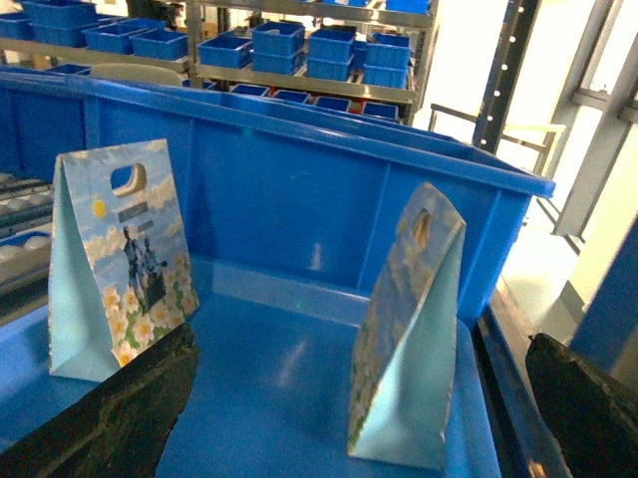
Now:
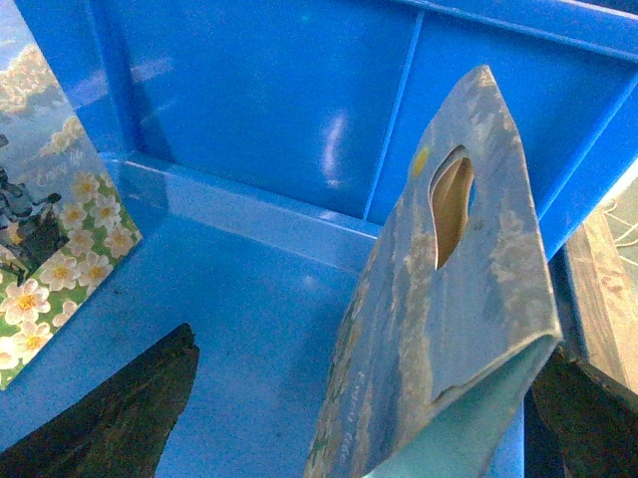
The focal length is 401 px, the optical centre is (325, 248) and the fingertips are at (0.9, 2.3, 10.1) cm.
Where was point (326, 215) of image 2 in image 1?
[330, 286]
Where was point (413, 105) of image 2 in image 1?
[387, 216]
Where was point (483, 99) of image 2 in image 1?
[429, 191]
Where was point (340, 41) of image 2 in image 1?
[336, 181]
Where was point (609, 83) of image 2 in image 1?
[486, 199]
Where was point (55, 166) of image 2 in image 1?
[168, 244]
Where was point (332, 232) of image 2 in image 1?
[337, 296]
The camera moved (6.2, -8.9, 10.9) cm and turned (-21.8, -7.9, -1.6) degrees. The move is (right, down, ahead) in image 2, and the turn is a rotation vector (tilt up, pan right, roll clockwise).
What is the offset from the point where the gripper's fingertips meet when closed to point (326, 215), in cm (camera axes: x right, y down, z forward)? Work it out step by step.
Match in image 1: (330, 286)
Lens distortion: small
Without the rotation = (330, 286) rotated by (21.8, 7.9, 1.6) degrees = (389, 130)
Shift in y = 130 - 215 = -85 px
Pixels from centre = 130 - 248 = -118 px
Depth = (focal length · move down - pixels from centre · move ahead) / shift = (401 · (-8.9) - (-118) · 10.9) / (-85) = (-3568.9 - (-1286.2)) / (-85) = -2282.7 / (-85) = 26.9 cm
Right of the camera = (x - centre x) · depth / focal length = (326 - 325) · 26.9 / 401 = 0.1 cm
Down from the camera = (y - centre y) · depth / focal length = (215 - 248) · 26.9 / 401 = -2.2 cm
Offset = (right, down, depth) - fingertips = (0.1, -2.2, 26.9) - (0.9, 2.3, 10.1) = (-0.8, -4.5, 16.8) cm
Between the fingers? no
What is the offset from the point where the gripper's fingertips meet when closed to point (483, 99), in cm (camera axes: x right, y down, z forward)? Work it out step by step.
Match in image 1: (429, 191)
Lens distortion: small
Without the rotation = (429, 191) rotated by (21.8, 7.9, 1.6) degrees = (516, 14)
Shift in y = 14 - 99 = -85 px
Pixels from centre = 14 - 248 = -234 px
Depth = (focal length · move down - pixels from centre · move ahead) / shift = (401 · (-8.9) - (-234) · 10.9) / (-85) = (-3568.9 - (-2550.6)) / (-85) = -1018.3 / (-85) = 12.0 cm
Right of the camera = (x - centre x) · depth / focal length = (483 - 325) · 12.0 / 401 = 4.7 cm
Down from the camera = (y - centre y) · depth / focal length = (99 - 248) · 12.0 / 401 = -4.5 cm
Offset = (right, down, depth) - fingertips = (4.7, -4.5, 12.0) - (0.9, 2.3, 10.1) = (3.8, -6.8, 1.9) cm
Between the fingers? no
